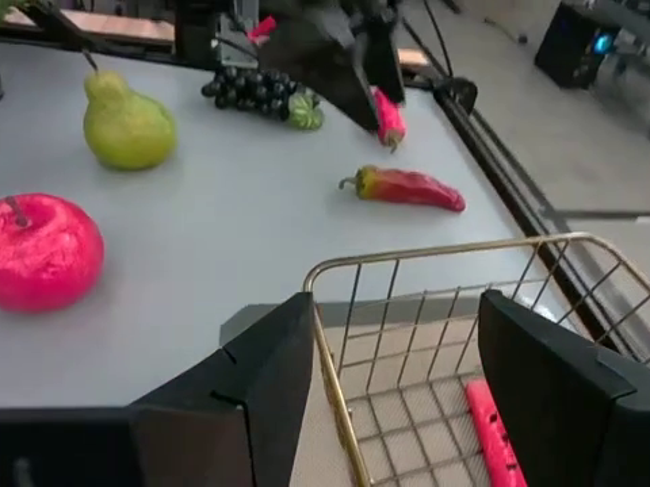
A shout from the camera bounces off each object. Which of the red apple or the green pear sends its echo back slower?
Answer: the green pear
Trimming the image upward from its lower edge, which of the green pear or the red apple is the first to be trimmed off?
Answer: the red apple
If the green pear is ranked as less distant from the camera than the red apple, is that ranking wrong or correct?
Answer: wrong
